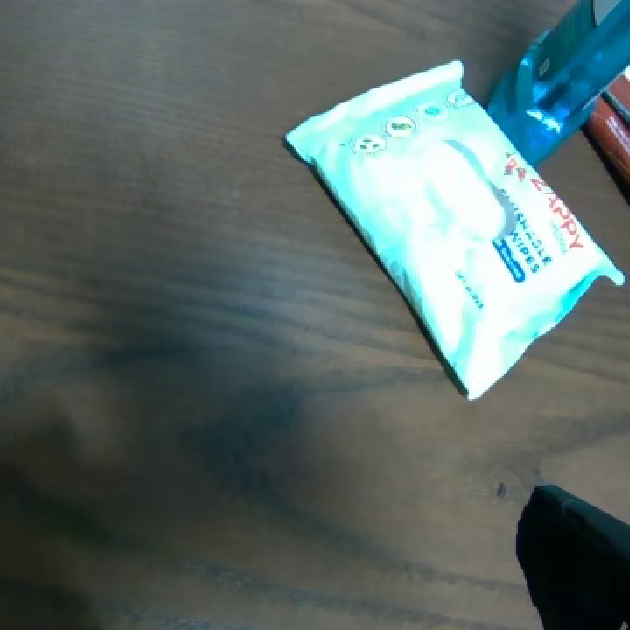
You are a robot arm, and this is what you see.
To face the bottle head-on, the hand should translate 0.132 m right and 0.048 m up.
